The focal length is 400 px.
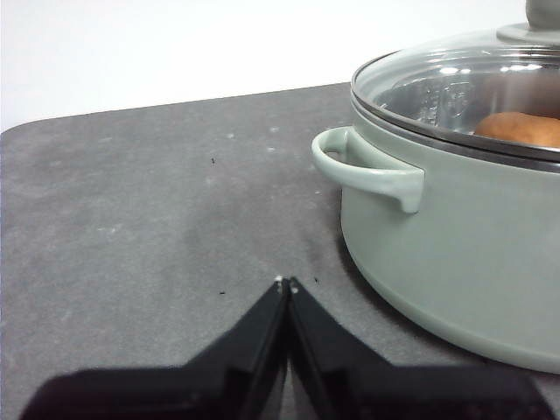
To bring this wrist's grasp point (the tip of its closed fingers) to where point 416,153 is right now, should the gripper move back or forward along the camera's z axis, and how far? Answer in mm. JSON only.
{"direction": "forward", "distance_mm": 60}

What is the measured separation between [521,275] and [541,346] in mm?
40

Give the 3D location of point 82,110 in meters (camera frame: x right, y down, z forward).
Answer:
(-0.356, -0.175, 0.698)

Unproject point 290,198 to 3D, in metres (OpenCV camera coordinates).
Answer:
(0.005, -0.013, 0.413)

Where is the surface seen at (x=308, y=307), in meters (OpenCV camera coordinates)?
(0.006, 0.026, 0.106)

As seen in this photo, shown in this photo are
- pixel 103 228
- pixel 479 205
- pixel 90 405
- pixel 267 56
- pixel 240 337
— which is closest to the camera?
pixel 90 405

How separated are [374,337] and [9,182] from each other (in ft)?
1.533

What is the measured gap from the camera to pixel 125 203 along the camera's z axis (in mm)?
423

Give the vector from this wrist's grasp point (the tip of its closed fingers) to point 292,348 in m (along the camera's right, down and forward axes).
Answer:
(0.002, 0.010, -0.026)

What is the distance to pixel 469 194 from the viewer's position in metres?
0.180

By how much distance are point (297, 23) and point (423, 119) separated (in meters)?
0.469

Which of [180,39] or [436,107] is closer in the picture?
[436,107]

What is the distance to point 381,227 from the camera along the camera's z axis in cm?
23.3

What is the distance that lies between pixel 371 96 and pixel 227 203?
0.654 feet

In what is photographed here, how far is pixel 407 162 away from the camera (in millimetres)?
197

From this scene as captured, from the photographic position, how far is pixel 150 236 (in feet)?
1.205

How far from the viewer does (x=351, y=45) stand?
0.750 metres

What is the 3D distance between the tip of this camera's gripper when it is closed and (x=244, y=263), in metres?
0.197

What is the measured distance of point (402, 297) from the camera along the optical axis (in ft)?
0.782

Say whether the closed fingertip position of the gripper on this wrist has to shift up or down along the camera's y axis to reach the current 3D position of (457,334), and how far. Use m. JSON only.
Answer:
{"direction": "down", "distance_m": 0.041}

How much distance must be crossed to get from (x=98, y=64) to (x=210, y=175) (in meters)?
0.363

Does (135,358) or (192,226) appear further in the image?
(192,226)

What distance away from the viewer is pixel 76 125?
0.649m

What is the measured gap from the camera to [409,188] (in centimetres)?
19.4

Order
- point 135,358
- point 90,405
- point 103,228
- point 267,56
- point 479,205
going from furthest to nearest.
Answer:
point 267,56, point 103,228, point 135,358, point 479,205, point 90,405

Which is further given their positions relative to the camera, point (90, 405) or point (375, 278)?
point (375, 278)

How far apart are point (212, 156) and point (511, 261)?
0.399m
